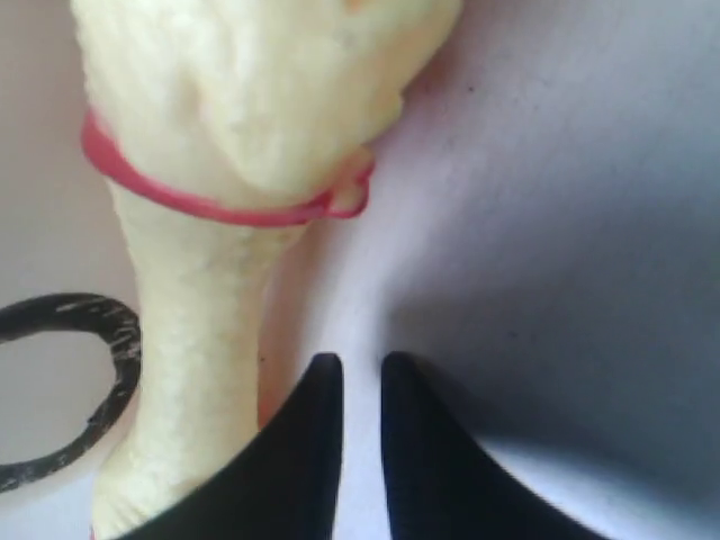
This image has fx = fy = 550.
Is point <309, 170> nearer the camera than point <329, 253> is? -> yes
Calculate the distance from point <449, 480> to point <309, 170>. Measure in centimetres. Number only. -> 4.4
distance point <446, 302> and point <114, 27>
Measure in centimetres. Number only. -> 7.9
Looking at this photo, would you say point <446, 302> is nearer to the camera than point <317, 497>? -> no
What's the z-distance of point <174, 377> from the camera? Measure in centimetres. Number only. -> 11.4
